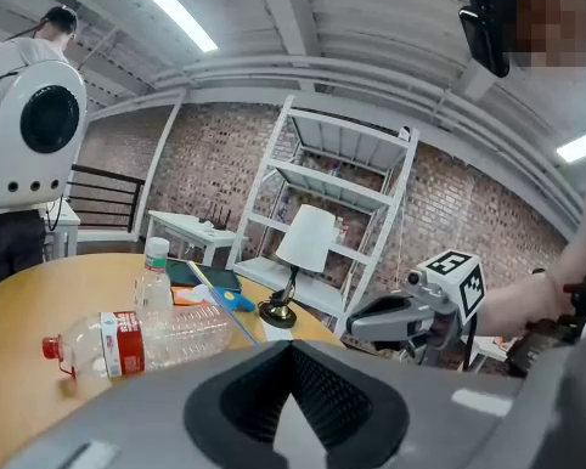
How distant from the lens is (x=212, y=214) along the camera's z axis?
2.148 metres

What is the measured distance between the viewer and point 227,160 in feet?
6.972

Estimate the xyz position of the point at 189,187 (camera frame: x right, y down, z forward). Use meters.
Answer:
(-1.400, -0.659, 2.259)

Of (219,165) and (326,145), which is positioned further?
(219,165)

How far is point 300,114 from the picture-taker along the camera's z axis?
1240 millimetres

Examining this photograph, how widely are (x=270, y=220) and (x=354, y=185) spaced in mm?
614

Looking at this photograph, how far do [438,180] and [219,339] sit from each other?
2.152 metres

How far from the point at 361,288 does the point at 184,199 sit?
2399mm

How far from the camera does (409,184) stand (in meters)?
1.619

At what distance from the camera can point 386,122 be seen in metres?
1.693

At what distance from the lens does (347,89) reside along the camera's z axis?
5.734ft

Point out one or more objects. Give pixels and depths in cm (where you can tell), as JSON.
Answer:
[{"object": "white pack", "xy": [16, 126]}, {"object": "lamp", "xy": [300, 259], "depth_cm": 50.9}]

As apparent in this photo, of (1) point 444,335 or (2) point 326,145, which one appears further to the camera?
(2) point 326,145

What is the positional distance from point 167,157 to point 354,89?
8.769 ft

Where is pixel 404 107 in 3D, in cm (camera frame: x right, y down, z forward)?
(117.9, -136.5, 160.0)

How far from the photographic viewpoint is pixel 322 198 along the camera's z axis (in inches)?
71.47

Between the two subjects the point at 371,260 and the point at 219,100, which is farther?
the point at 219,100

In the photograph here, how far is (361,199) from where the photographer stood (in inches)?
55.80
